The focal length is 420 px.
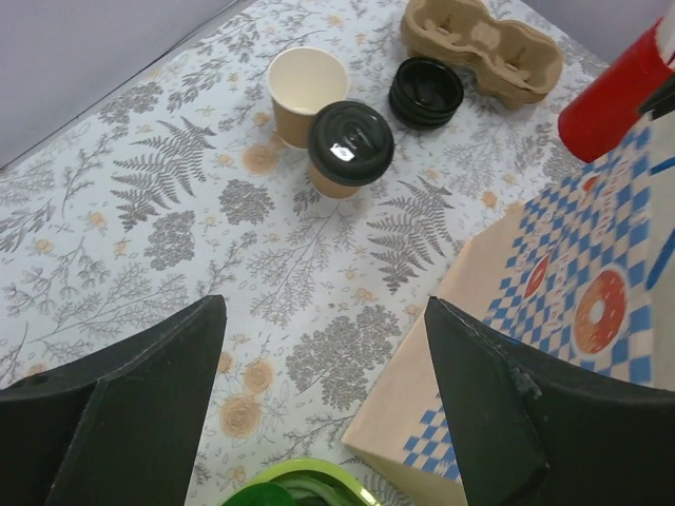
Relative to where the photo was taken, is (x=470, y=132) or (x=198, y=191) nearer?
(x=198, y=191)

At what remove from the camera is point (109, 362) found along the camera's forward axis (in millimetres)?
86

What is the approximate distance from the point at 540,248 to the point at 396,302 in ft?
0.615

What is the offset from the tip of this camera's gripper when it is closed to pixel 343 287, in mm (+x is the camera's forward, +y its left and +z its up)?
(312, -17, -16)

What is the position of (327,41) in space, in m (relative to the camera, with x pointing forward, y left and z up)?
(0.570, 0.002, 0.298)

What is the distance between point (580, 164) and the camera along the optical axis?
1.850 ft

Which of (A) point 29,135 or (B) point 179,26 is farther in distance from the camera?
(B) point 179,26

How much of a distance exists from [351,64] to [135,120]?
0.950 ft

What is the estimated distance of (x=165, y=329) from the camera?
107 mm

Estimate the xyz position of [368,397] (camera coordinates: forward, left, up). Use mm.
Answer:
(425, -41, -145)

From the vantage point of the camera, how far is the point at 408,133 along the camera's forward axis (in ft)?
1.769

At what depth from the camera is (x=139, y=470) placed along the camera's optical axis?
8.4 centimetres

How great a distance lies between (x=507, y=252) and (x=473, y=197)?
0.584 ft

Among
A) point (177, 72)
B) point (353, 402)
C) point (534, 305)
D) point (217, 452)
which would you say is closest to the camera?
point (534, 305)

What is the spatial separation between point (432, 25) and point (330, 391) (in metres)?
0.505

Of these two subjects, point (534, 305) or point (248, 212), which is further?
point (248, 212)

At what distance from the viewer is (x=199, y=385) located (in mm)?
123

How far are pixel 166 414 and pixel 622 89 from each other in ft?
1.928

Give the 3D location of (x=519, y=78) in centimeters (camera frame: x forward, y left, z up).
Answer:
(51.9, -24.1, 22.6)

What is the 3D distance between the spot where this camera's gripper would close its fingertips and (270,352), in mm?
297

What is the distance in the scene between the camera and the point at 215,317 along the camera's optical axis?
0.139m

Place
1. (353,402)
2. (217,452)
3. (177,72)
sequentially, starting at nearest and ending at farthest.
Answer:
(217,452) < (353,402) < (177,72)

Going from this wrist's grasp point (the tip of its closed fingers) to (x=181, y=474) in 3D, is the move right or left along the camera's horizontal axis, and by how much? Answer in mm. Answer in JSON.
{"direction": "left", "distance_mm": 37}

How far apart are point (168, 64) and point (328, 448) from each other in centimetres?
49.4

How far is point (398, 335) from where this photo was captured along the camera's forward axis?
452mm

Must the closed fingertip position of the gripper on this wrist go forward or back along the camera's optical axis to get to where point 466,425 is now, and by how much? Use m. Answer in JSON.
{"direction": "back", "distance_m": 0.042}

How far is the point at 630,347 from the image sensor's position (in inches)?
7.00
